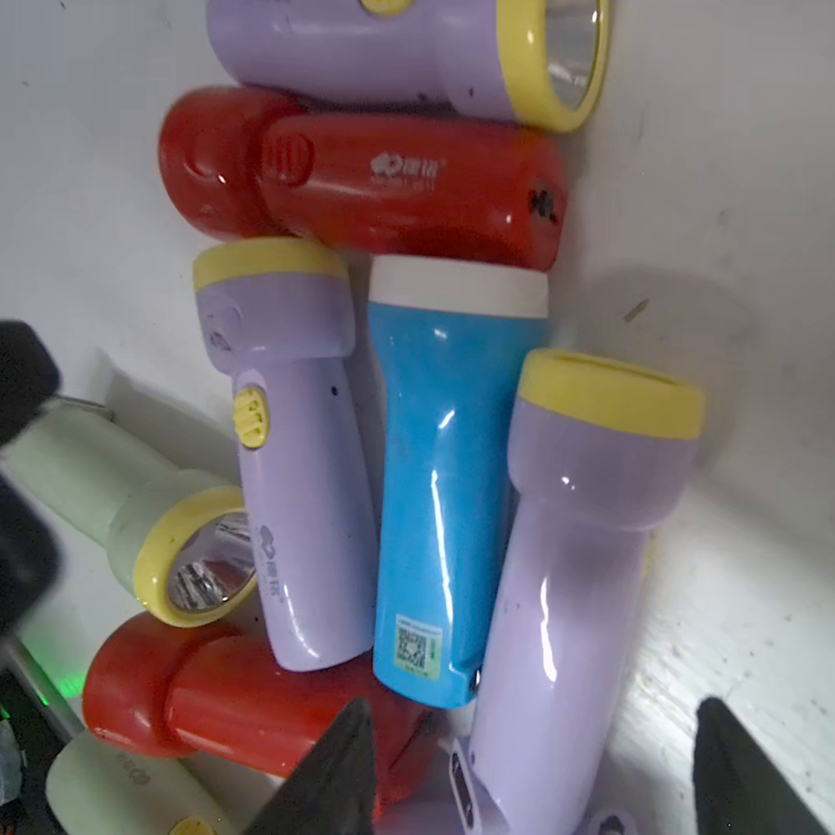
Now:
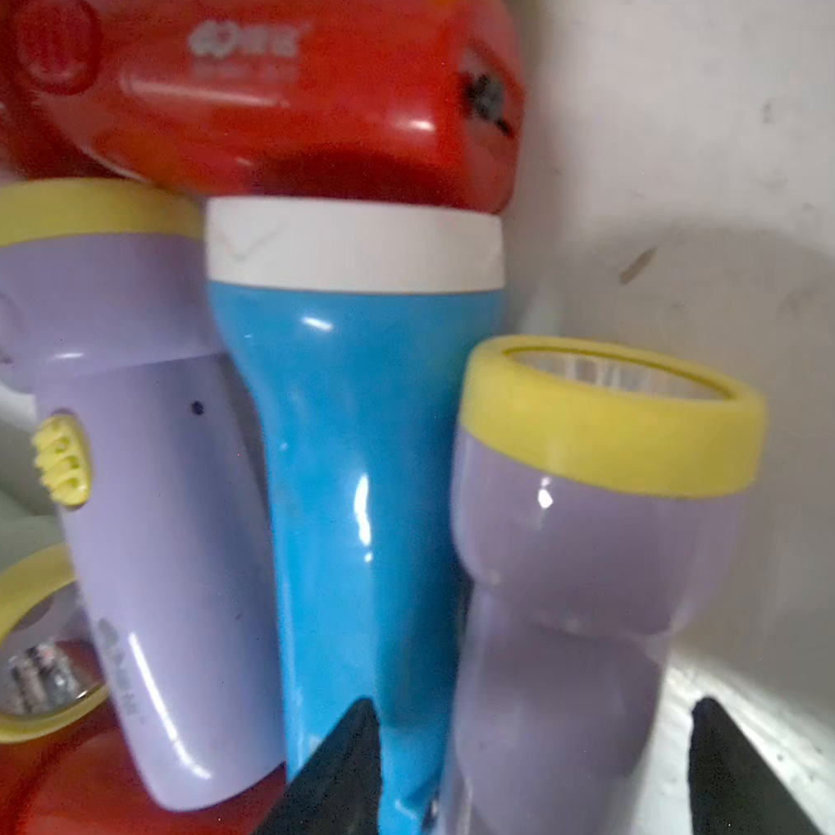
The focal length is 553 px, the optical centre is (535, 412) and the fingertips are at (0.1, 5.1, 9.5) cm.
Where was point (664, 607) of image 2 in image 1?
[644, 509]
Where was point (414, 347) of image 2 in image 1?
[493, 350]
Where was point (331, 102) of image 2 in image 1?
[454, 203]
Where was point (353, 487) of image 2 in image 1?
[448, 436]
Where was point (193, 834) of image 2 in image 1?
[298, 697]
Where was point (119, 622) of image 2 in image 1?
[274, 529]
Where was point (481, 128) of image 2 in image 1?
[540, 221]
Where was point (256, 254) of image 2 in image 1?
[405, 287]
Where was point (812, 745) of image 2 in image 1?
[746, 650]
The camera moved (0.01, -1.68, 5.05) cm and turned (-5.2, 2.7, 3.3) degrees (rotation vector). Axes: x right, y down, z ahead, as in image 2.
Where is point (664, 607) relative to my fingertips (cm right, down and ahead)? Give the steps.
In image 1: (644, 509)
Lens distortion: small
Corrected for the turn = (644, 509) rotated by (5.2, -2.7, -3.3) degrees = (620, 452)
Shift in y = 452 - 607 = -155 px
Pixels from centre = 452 - 412 = 40 px
Depth = (focal length × move down - pixels from centre × move ahead) / shift = (553 × (-1.68) - 40 × 5.05) / (-155) = (-929.04 - 202) / (-155) = -1131.04 / (-155) = 7.3 cm
Right of the camera ≈ 1.7 cm
Down from the camera ≈ 2.4 cm
From the fingertips = (right, down, depth) - fingertips = (1.7, 2.4, 7.3) - (0.1, 5.1, 9.5) = (1.6, -2.7, -2.2) cm
Between the fingers? no
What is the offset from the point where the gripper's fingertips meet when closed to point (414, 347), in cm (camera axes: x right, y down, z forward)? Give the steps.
In image 1: (493, 350)
Lens distortion: small
Corrected for the turn = (493, 350) rotated by (5.2, -2.7, -3.3) degrees = (461, 301)
Shift in x = 461 - 414 = 47 px
Pixels from centre = 461 - 535 = -74 px
Depth = (focal length × move right - pixels from centre × move ahead) / shift = (553 × 0.01 - (-74) × 5.05) / 47 = (5.53 - (-373.7)) / 47 = 379.23 / 47 = 8.1 cm
Right of the camera = (x - centre x) × depth / focal length = (414 - 535) × 8.1 / 553 = -1.8 cm
Down from the camera = (y - centre y) × depth / focal length = (347 - 412) × 8.1 / 553 = -1.0 cm
From the fingertips = (right, down, depth) - fingertips = (-1.8, -1.0, 8.1) - (0.1, 5.1, 9.5) = (-1.9, -6.1, -1.4) cm
Between the fingers? no
